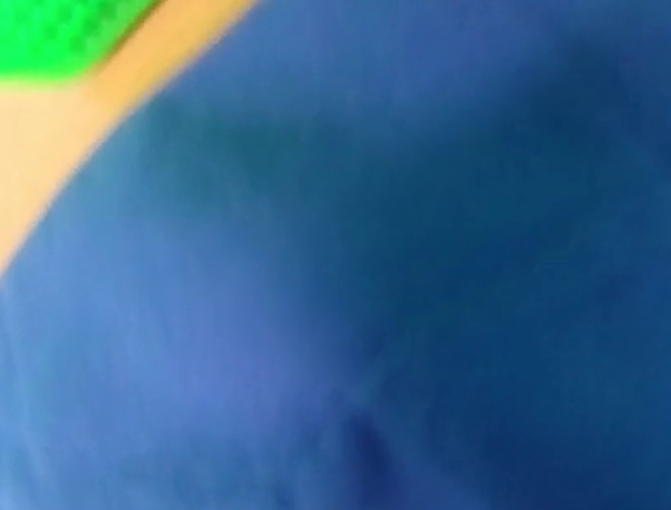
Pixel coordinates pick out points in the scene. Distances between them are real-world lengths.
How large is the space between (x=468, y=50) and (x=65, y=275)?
0.126m

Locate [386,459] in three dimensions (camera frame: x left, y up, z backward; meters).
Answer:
(-0.009, -0.037, -0.123)

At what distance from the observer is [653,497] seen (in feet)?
0.322

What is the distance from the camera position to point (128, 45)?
0.194 m

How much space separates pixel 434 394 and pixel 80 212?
0.113m

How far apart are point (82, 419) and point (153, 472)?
0.102 feet

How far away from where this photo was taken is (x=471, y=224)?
0.389 ft

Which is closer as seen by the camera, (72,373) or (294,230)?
(294,230)

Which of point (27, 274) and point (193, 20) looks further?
point (27, 274)

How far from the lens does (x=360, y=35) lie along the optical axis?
0.438 feet

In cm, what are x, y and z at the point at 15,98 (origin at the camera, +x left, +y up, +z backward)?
(12.4, 5.7, -23.7)

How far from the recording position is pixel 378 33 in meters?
0.131

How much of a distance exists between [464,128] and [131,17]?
0.107 meters

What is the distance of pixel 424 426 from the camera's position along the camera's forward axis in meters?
0.119

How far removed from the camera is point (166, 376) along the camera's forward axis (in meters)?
0.157

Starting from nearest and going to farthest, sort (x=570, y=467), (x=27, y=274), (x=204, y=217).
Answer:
(x=570, y=467) < (x=204, y=217) < (x=27, y=274)

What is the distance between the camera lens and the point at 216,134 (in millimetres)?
153

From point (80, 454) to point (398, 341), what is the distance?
0.108 metres

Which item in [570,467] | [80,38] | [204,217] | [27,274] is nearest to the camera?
[570,467]

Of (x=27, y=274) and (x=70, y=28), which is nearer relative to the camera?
(x=70, y=28)

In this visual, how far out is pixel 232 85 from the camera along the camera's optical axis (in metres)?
0.152

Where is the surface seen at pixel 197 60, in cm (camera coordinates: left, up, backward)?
(3.4, 4.6, -16.0)
